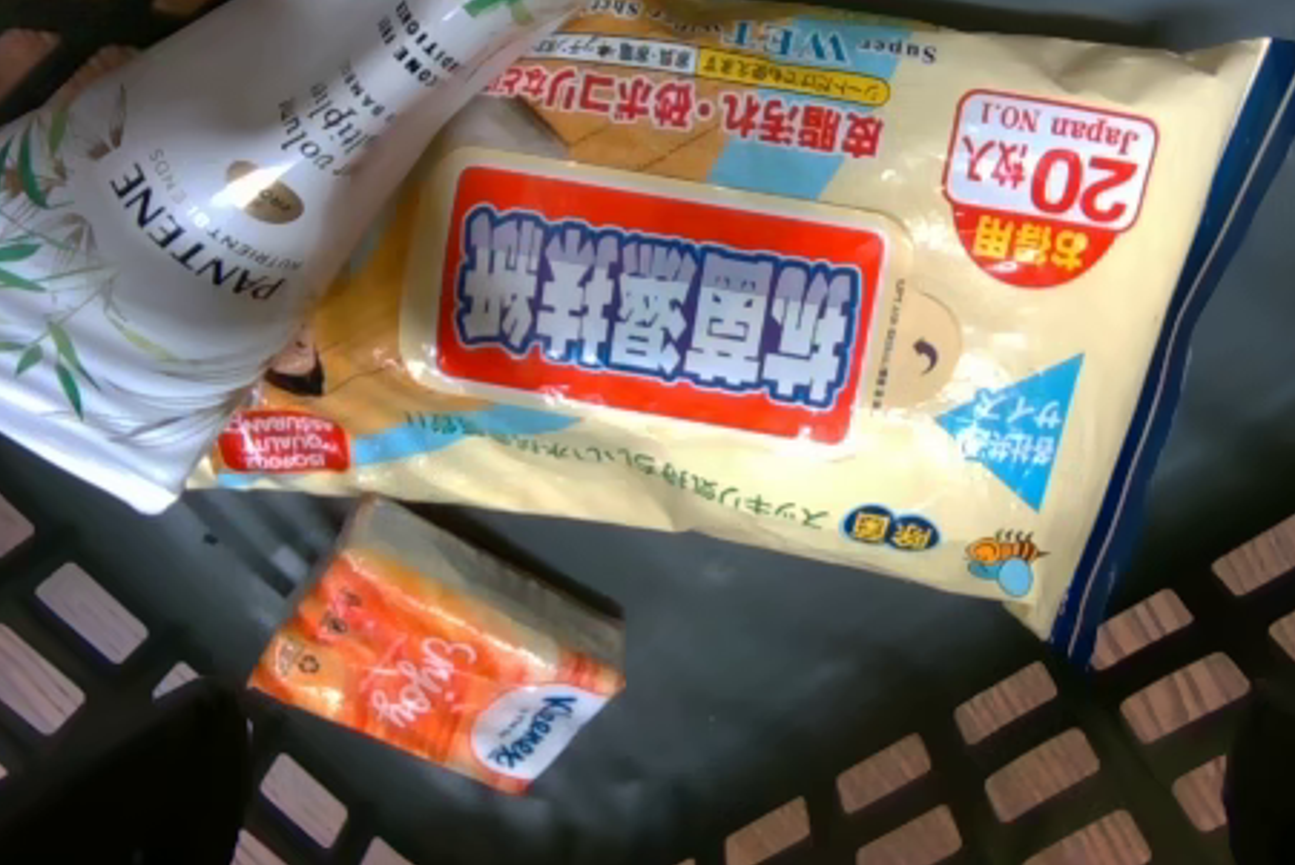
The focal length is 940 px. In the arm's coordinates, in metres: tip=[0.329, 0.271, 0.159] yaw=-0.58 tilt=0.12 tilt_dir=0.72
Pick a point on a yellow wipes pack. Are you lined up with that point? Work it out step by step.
Yellow wipes pack: at (805, 314)
Where the gripper would land: (702, 416)
Error right in the picture ≈ 0.020 m
Error up in the picture ≈ 0.021 m
Picture right, in the arm's axes = (cos(yaw), sin(yaw)) = (cos(-0.58), sin(-0.58)) = (0.836, -0.548)
Picture up, in the arm's axes = (-sin(yaw), cos(yaw)) = (0.548, 0.836)
Move = error right × picture right + error up × picture up = 0.020 × (0.836, -0.548) + 0.021 × (0.548, 0.836) = (0.028, 0.007) m
Goal = tip + move = (0.329, 0.271) + (0.028, 0.007) = (0.357, 0.278) m
Distance to move = √(0.028² + 0.007²) = 0.029 m
Lined up (within 0.02 m)? 0.029 ≥ 0.02, so no
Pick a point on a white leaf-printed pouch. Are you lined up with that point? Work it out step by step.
White leaf-printed pouch: at (234, 145)
Where the gripper would land: (702, 416)
Error right in the picture ≈ -0.070 m
Error up in the picture ≈ 0.054 m
Picture right, in the arm's axes = (cos(yaw), sin(yaw)) = (cos(-0.58), sin(-0.58)) = (0.836, -0.548)
Picture up, in the arm's axes = (-sin(yaw), cos(yaw)) = (0.548, 0.836)
Move = error right × picture right + error up × picture up = -0.070 × (0.836, -0.548) + 0.054 × (0.548, 0.836) = (-0.029, 0.084) m
Goal = tip + move = (0.329, 0.271) + (-0.029, 0.084) = (0.300, 0.355) m
Distance to move = √((-0.029)² + 0.084²) = 0.089 m
Lined up (within 0.02 m)? 0.089 ≥ 0.02, so no
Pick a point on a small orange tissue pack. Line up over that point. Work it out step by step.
Small orange tissue pack: at (437, 665)
Where the gripper would land: (702, 416)
Error right in the picture ≈ -0.060 m
Error up in the picture ≈ -0.065 m
Picture right, in the arm's axes = (cos(yaw), sin(yaw)) = (cos(-0.58), sin(-0.58)) = (0.836, -0.548)
Picture up, in the arm's axes = (-sin(yaw), cos(yaw)) = (0.548, 0.836)
Move = error right × picture right + error up × picture up = -0.060 × (0.836, -0.548) + (-0.065) × (0.548, 0.836) = (-0.086, -0.021) m
Goal = tip + move = (0.329, 0.271) + (-0.086, -0.021) = (0.243, 0.250) m
Distance to move = √((-0.086)² + (-0.021)²) = 0.089 m
Already lined up (within 0.02 m)? 0.089 ≥ 0.02, so no
